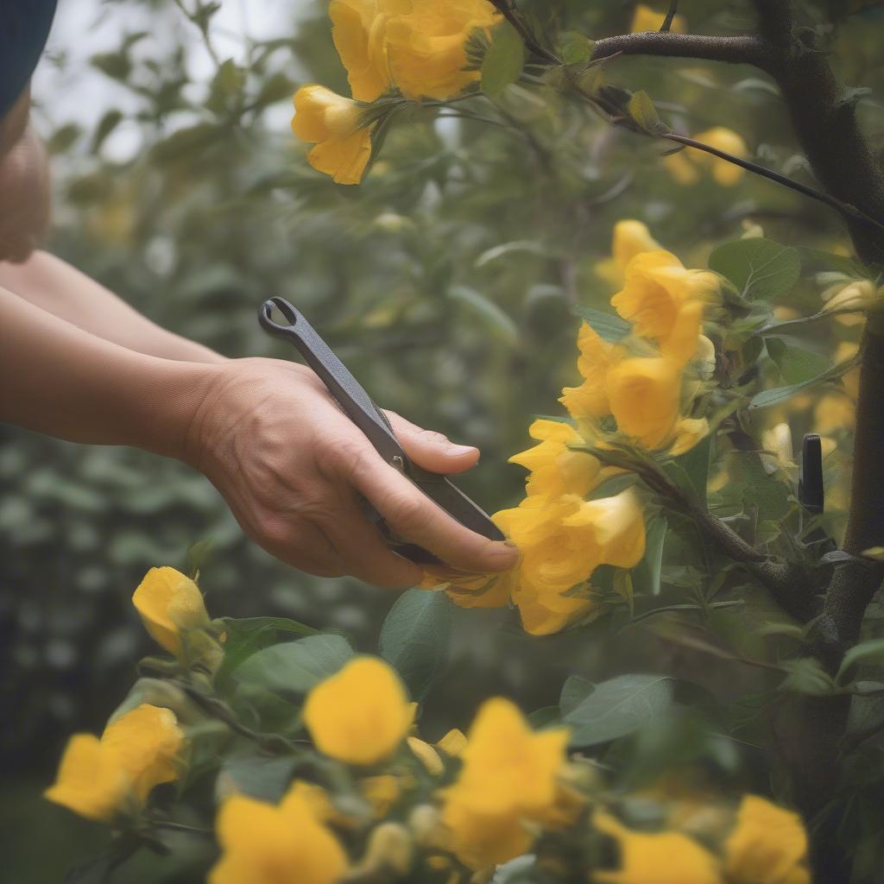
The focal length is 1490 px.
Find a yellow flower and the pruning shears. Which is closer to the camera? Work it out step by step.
Yellow flower: at (502, 784), depth ≈ 61.0 cm
Pruning shears: at (375, 431), depth ≈ 86.4 cm
Comparison: 61.0 < 86.4
Closer: yellow flower
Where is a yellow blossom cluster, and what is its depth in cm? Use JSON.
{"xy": [601, 418], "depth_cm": 74.9}
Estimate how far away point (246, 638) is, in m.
0.74
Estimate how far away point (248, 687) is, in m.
0.68
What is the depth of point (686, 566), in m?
0.78
